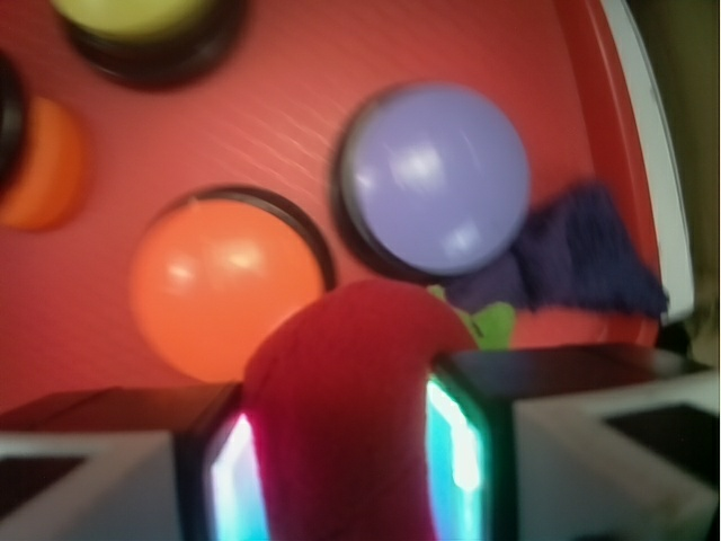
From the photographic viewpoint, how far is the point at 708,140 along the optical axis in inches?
7.05

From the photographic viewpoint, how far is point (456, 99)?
0.462 ft

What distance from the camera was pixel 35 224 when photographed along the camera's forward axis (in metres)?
0.157

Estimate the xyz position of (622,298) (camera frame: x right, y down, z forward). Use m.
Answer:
(0.137, 0.011, 0.173)

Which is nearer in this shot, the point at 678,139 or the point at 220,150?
the point at 220,150

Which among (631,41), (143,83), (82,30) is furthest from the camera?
(631,41)

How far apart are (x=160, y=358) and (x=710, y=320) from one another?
306 mm

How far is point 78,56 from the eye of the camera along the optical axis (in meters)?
0.155

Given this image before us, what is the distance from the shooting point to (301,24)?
0.162 m

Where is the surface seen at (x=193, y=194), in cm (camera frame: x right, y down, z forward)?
(-6.7, -3.7, 16.5)

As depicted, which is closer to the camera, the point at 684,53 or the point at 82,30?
the point at 82,30

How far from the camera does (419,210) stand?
14.3 centimetres

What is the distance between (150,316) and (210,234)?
3.9 cm

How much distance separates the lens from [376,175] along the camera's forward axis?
0.141 metres

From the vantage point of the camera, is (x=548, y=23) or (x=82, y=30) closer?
(x=82, y=30)

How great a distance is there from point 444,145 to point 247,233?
0.082m

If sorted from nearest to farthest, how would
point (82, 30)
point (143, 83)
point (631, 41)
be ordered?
point (82, 30) < point (143, 83) < point (631, 41)

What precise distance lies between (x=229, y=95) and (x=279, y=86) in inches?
0.91

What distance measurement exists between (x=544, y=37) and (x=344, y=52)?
0.101 meters

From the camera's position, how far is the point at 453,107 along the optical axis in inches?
5.53

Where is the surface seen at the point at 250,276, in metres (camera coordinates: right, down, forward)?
(-0.034, 0.000, 0.139)

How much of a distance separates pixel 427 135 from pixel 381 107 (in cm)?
2.1

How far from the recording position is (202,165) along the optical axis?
16.5cm
